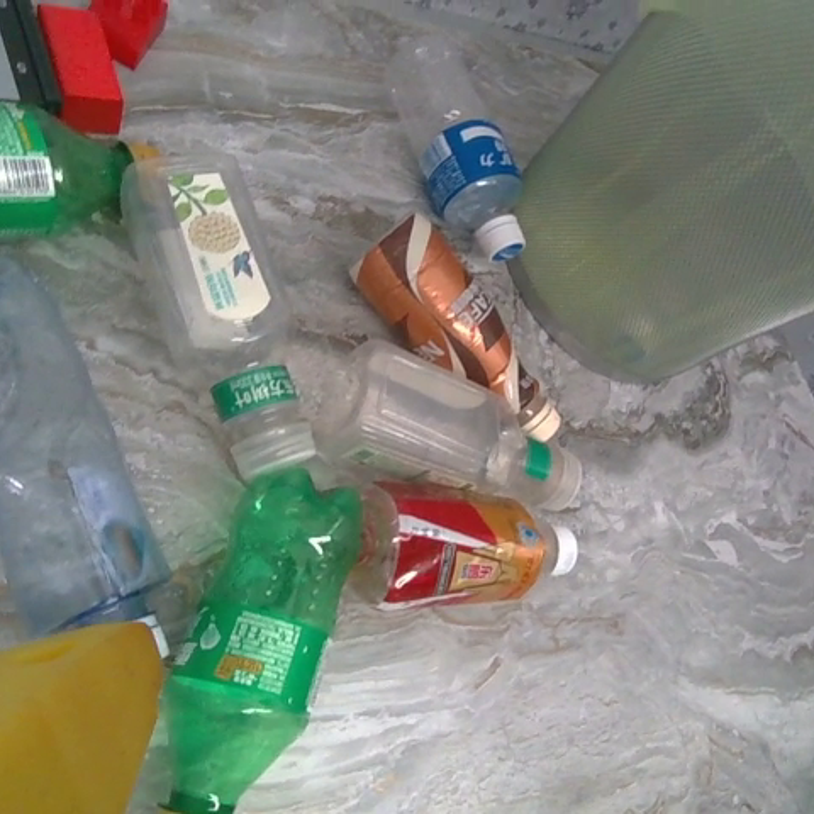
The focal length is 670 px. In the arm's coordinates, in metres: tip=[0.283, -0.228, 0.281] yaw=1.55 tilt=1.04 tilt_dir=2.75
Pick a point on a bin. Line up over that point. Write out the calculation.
Bin: at (726, 170)
Going straight down, the gripper lands at: (195, 718)
Offset right in the picture ≈ 0.197 m
Offset up in the picture ≈ 0.273 m
Picture right, in the arm's axes = (cos(yaw), sin(yaw)) = (cos(1.55), sin(1.55)) = (0.021, 1.000)
Picture up, in the arm's axes = (-sin(yaw), cos(yaw)) = (-1.000, 0.021)
Move = offset right × picture right + offset up × picture up = 0.197 × (0.021, 1.000) + 0.273 × (-1.000, 0.021) = (-0.269, 0.203) m
Goal = tip + move = (0.283, -0.228) + (-0.269, 0.203) = (0.014, -0.025) m
Length of the move = √((-0.269)² + 0.203²) = 0.337 m
Lined up already (within 0.02 m)? 0.337 ≥ 0.02, so no
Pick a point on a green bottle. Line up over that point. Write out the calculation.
Green bottle: at (260, 645)
Going straight down, the gripper lands at: (195, 718)
Offset right in the picture ≈ 0.017 m
Offset up in the picture ≈ 0.026 m
Picture right, in the arm's axes = (cos(yaw), sin(yaw)) = (cos(1.55), sin(1.55)) = (0.021, 1.000)
Picture up, in the arm's axes = (-sin(yaw), cos(yaw)) = (-1.000, 0.021)
Move = offset right × picture right + offset up × picture up = 0.017 × (0.021, 1.000) + 0.026 × (-1.000, 0.021) = (-0.026, 0.018) m
Goal = tip + move = (0.283, -0.228) + (-0.026, 0.018) = (0.257, -0.210) m
Length of the move = √((-0.026)² + 0.018²) = 0.032 m
Lined up already (within 0.02 m)? 0.032 ≥ 0.02, so no
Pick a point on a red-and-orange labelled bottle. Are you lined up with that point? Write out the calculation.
Red-and-orange labelled bottle: at (463, 546)
Going straight down, the gripper lands at: (195, 718)
Offset right in the picture ≈ 0.108 m
Offset up in the picture ≈ 0.080 m
Picture right, in the arm's axes = (cos(yaw), sin(yaw)) = (cos(1.55), sin(1.55)) = (0.021, 1.000)
Picture up, in the arm's axes = (-sin(yaw), cos(yaw)) = (-1.000, 0.021)
Move = offset right × picture right + offset up × picture up = 0.108 × (0.021, 1.000) + 0.080 × (-1.000, 0.021) = (-0.078, 0.110) m
Goal = tip + move = (0.283, -0.228) + (-0.078, 0.110) = (0.205, -0.118) m
Length of the move = √((-0.078)² + 0.110²) = 0.135 m
Lined up (within 0.02 m)? 0.135 ≥ 0.02, so no
